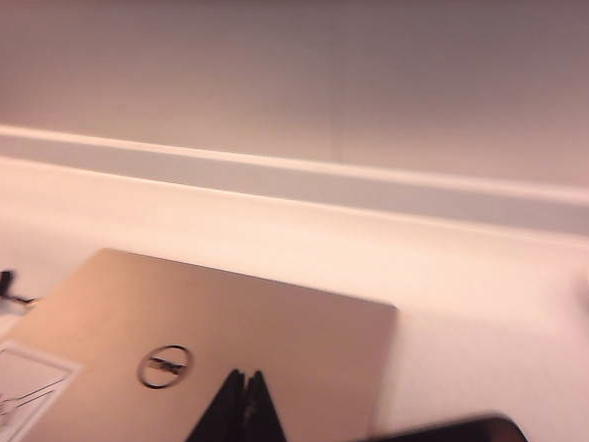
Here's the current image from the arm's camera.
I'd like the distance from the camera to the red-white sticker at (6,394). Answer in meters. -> 0.347 meters.
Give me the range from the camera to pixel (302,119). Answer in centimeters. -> 52.0 centimeters from the camera.
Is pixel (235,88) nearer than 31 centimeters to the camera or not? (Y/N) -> N
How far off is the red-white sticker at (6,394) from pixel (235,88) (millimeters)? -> Roughly 373 millimeters.
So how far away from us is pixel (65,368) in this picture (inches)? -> It's 14.3 inches away.
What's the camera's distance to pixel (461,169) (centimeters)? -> It's about 48.8 centimeters away.
